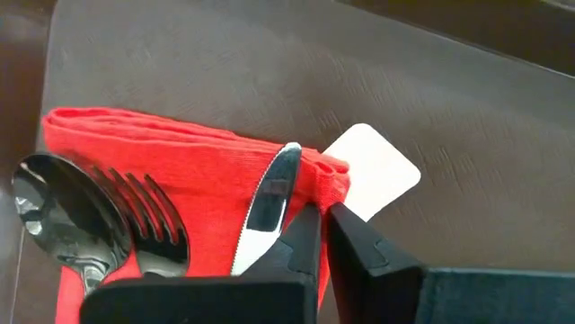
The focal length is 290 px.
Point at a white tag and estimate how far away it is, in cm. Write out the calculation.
Position in the image: (384, 174)
Edges: (335, 140), (394, 199)
Span in pixels = √((394 - 335)² + (199 - 140)²) = 83 px
Real span ≈ 3.5 cm
Distance from the camera = focal length × real span / span in pixels = 290 × 3.5 / 83 = 12.2 cm
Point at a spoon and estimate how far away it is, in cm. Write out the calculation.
Position in the image: (70, 216)
Edges: (20, 163), (117, 268)
Span in pixels = √((117 - 20)² + (268 - 163)²) = 143 px
Real span ≈ 5.4 cm
Distance from the camera = focal length × real span / span in pixels = 290 × 5.4 / 143 = 11.0 cm
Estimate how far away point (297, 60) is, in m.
0.117
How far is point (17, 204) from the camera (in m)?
0.112
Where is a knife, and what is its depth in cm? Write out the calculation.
Position in the image: (264, 220)
Edges: (250, 204), (285, 215)
Span in pixels = √((285 - 250)² + (215 - 204)²) = 37 px
Real span ≈ 1.4 cm
Distance from the camera = focal length × real span / span in pixels = 290 × 1.4 / 37 = 11.0 cm
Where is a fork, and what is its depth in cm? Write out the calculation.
Position in the image: (160, 243)
Edges: (129, 225), (173, 204)
Span in pixels = √((173 - 129)² + (225 - 204)²) = 49 px
Real span ≈ 2.0 cm
Distance from the camera = focal length × real span / span in pixels = 290 × 2.0 / 49 = 11.8 cm
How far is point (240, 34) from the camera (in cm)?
11.7
